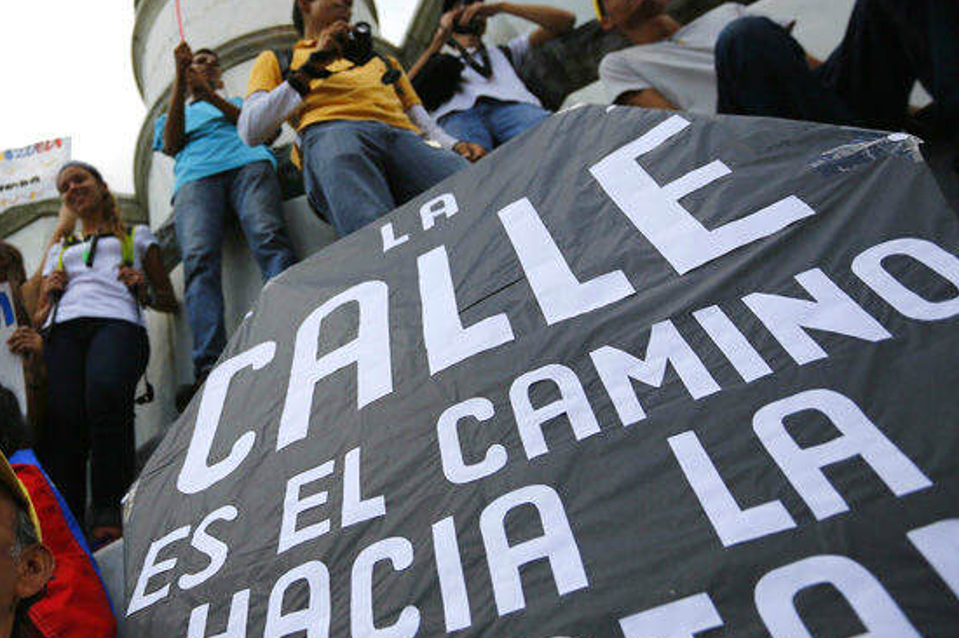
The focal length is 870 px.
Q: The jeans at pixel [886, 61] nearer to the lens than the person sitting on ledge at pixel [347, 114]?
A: Yes
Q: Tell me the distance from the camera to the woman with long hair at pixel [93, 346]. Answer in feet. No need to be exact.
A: About 12 feet
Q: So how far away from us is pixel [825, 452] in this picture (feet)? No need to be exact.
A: About 5 feet
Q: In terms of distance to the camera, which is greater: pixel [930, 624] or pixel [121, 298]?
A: Pixel [121, 298]
